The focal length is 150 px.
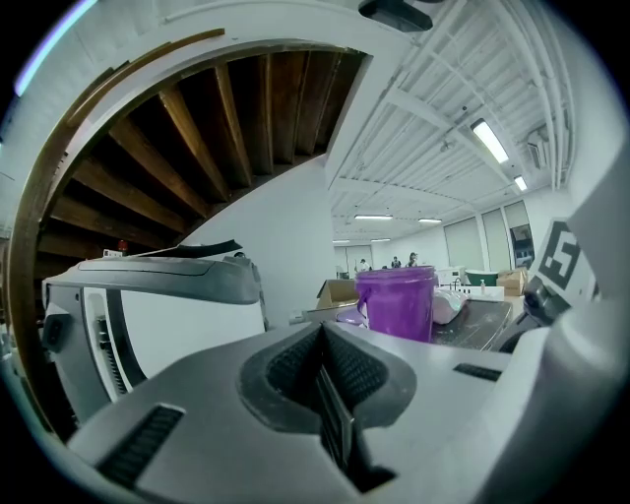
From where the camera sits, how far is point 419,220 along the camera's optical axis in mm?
4189

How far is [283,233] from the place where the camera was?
1559mm

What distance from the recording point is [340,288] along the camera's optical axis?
1.13 m

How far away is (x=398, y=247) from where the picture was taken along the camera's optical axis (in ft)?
17.33

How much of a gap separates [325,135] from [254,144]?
895 mm

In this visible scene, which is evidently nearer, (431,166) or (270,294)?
(270,294)

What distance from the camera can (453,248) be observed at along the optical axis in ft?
13.55

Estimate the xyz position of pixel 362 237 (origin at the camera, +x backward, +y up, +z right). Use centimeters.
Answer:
(-471.3, 41.9, 140.0)

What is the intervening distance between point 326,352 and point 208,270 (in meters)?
0.29

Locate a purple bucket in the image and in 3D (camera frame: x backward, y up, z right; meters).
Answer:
(398, 301), at (-0.218, -0.083, 0.127)

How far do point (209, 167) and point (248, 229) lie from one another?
2.290 ft

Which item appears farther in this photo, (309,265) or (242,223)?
(309,265)

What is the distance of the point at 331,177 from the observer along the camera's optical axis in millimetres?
2101

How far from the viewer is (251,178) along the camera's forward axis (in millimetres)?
1374

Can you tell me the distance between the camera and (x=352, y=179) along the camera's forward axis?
8.546 ft

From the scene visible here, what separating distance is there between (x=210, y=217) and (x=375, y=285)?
5.376 ft

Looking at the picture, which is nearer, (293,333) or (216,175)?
(293,333)

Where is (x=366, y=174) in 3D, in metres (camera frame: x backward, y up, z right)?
(-2.463, 1.376, 0.852)
